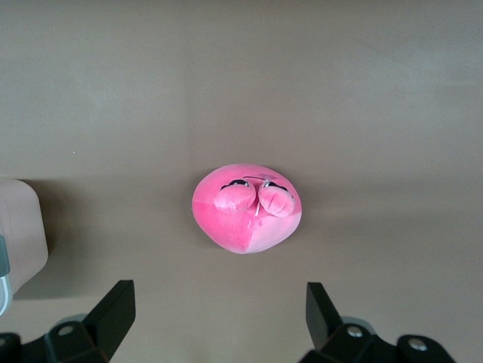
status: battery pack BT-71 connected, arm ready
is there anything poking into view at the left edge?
yes, a pale rounded object is partly visible there.

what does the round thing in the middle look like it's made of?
it looks like soft, plush fabric.

How far are the gripper fingertips from the toy at pixel [247, 208]?
25.8 cm.

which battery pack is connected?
battery pack BT-71

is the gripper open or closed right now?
the gripper is open, with its two fingers spread well apart.

